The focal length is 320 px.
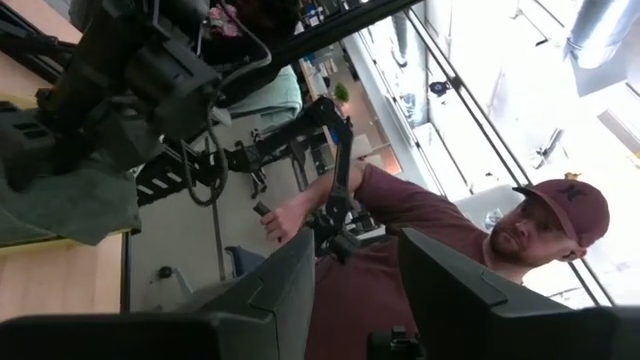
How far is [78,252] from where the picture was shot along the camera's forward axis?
1.528 feet

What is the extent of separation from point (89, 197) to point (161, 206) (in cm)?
185.0

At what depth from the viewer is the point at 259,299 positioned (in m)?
0.06

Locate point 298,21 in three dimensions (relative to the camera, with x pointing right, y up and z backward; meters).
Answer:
(-0.103, 0.688, -1.372)

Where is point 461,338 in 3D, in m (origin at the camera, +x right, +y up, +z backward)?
(0.029, -0.032, -0.066)

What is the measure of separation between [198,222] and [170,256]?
448mm

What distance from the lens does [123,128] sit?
313 mm

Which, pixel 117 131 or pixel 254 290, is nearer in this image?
pixel 254 290

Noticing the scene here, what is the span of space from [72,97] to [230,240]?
2465 millimetres

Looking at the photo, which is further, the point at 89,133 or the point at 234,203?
the point at 234,203

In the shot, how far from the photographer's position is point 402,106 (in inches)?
199.93

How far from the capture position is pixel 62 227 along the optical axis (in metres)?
0.37

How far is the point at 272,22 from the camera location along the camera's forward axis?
4.439 feet

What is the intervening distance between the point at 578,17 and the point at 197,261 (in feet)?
9.32

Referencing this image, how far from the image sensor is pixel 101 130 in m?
0.32

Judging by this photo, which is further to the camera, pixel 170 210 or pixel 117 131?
pixel 170 210

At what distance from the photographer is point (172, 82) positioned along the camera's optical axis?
0.927ft

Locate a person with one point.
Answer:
(423, 227)
